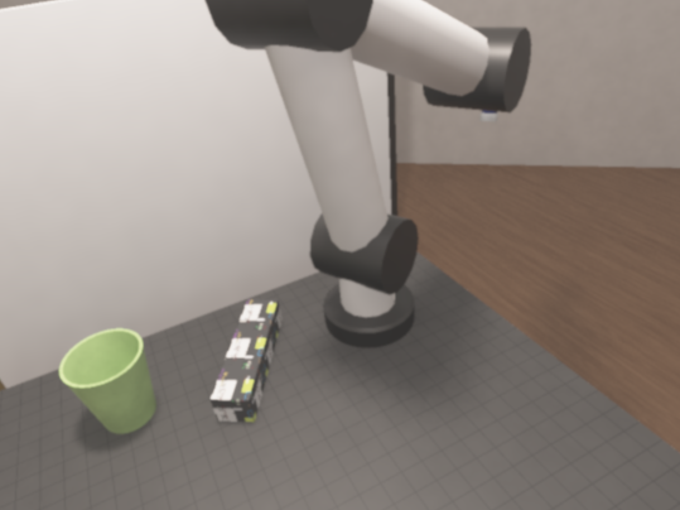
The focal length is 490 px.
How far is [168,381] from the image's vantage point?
623mm

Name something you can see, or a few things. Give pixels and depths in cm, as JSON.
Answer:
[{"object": "box", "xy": [247, 362], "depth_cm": 58.6}, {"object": "cup", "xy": [120, 393], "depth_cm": 51.8}]

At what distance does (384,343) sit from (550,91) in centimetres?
233.2

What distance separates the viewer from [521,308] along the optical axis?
5.845 ft

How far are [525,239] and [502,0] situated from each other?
1.146m

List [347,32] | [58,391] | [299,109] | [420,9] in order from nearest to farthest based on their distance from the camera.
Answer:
[347,32] → [299,109] → [420,9] → [58,391]

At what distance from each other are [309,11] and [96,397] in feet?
1.423

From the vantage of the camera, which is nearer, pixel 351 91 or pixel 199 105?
pixel 351 91

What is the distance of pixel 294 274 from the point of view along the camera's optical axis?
33.44 inches

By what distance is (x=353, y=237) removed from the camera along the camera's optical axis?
565 mm

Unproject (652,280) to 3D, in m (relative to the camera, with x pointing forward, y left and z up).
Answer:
(1.849, -1.151, -0.097)

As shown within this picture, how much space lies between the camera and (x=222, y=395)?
1.792 ft

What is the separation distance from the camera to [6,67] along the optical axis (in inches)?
20.80

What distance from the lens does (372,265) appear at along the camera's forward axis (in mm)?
571

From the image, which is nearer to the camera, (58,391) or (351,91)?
(351,91)

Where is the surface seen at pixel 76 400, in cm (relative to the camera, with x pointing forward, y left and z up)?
(60.8, 34.1, -18.9)

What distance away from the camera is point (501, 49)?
57.7 centimetres

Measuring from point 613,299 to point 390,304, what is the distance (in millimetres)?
1451
